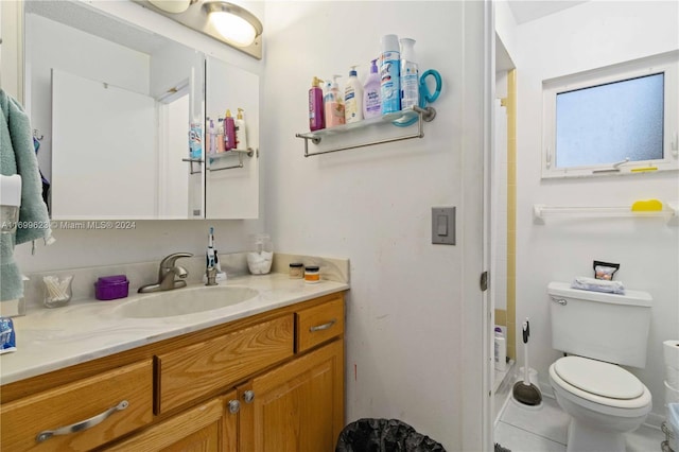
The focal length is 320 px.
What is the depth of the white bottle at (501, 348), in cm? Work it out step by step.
Opposite edges: (500, 326), (500, 370)
True span ≈ 28.6 cm
Span in the image = 370 − 326 = 44 px
Distance = focal length × true span / span in the image = 320 × 28.6 / 44 = 208.0 cm
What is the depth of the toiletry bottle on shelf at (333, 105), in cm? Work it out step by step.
Opposite edges: (334, 75), (336, 126)
True span ≈ 20.1 cm
Span in the image = √((336 − 334)² + (126 − 75)²) = 51 px
Distance = focal length × true span / span in the image = 320 × 20.1 / 51 = 126.1 cm
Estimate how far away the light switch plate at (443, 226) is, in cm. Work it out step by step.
Opposite edges: (443, 206), (443, 245)
True span ≈ 12.8 cm
Span in the image = 245 − 206 = 39 px
Distance = focal length × true span / span in the image = 320 × 12.8 / 39 = 105.0 cm
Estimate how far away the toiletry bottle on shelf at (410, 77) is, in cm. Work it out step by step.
Opposite edges: (409, 38), (409, 109)
True span ≈ 23.3 cm
Span in the image = 109 − 38 = 71 px
Distance = focal length × true span / span in the image = 320 × 23.3 / 71 = 105.0 cm
